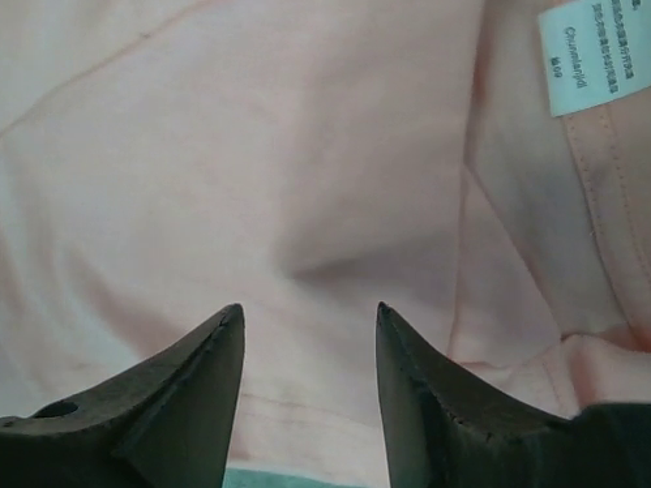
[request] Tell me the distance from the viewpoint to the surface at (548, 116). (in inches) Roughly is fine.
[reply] 5 inches.
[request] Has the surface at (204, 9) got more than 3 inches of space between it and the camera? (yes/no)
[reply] Yes.
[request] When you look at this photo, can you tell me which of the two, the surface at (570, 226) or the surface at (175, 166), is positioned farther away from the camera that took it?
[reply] The surface at (175, 166).
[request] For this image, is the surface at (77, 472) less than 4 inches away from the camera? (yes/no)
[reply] Yes.
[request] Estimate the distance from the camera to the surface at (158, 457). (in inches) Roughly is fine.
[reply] 3 inches.
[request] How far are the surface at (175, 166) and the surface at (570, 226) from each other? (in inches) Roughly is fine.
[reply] 5 inches.
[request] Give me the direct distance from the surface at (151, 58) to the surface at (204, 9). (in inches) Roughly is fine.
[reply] 1 inch.
